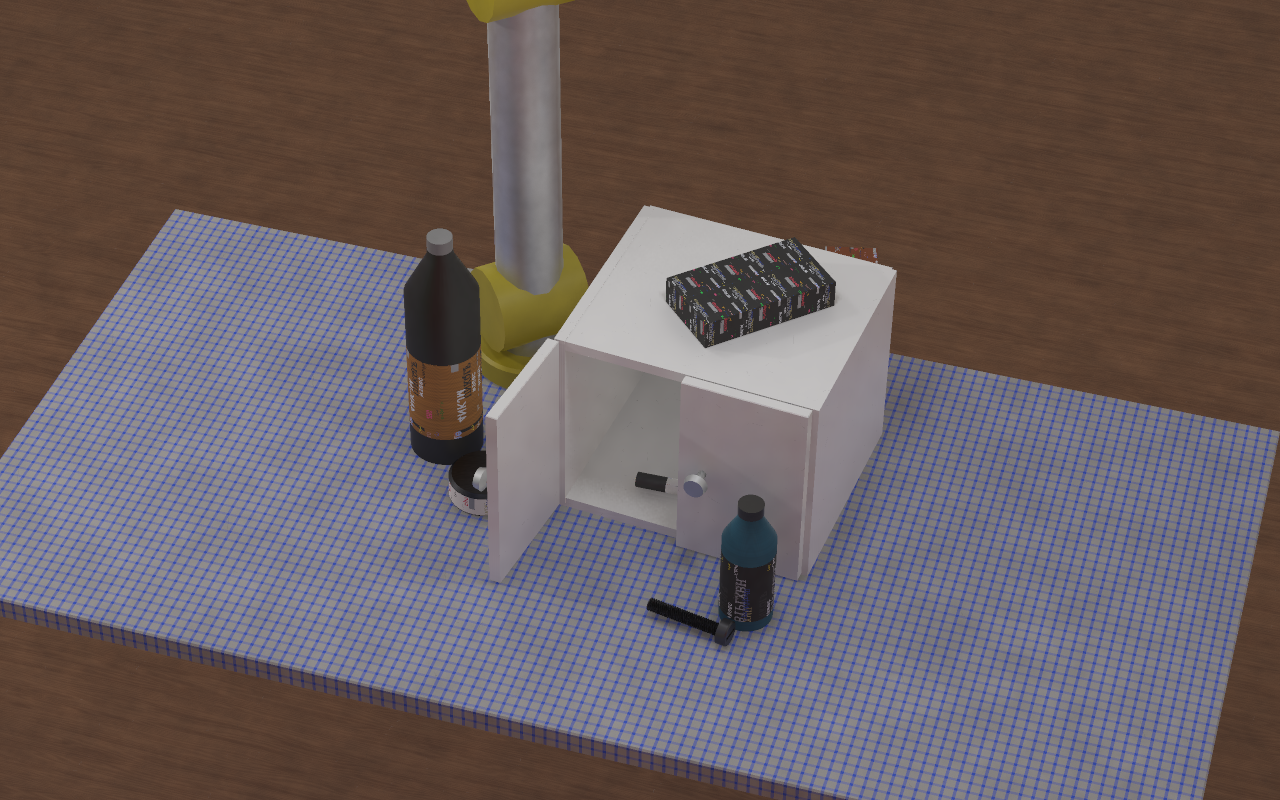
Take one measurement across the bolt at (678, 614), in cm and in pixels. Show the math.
Real size ~ 10.9 cm
Edge pixels: (647, 603), (733, 635)
Size in the image = sqrt((733 - 647)**2 + (635 - 603)**2) = 92 px
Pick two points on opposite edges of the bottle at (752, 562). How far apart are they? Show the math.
Real size ~ 6.1 cm
Edge pixels: (720, 561), (775, 564)
Size in the image = sqrt((775 - 720)**2 + (564 - 561)**2) = 55 px
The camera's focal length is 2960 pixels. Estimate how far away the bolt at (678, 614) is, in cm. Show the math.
Depth = focal length * real size / size in the image = 2960 * 10.9 / 92 = 350.7 cm
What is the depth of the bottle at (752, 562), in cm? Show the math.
Depth = focal length * real size / size in the image = 2960 * 6.1 / 55 = 328.3 cm
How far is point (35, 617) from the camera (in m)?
3.36
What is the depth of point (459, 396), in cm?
347.7
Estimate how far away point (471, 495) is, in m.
3.45
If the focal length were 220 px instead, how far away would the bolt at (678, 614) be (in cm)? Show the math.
Depth = focal length * real size / size in the image = 220 * 10.9 / 92 = 26.1 cm
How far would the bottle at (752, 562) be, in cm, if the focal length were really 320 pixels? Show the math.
Depth = focal length * real size / size in the image = 320 * 6.1 / 55 = 35.5 cm
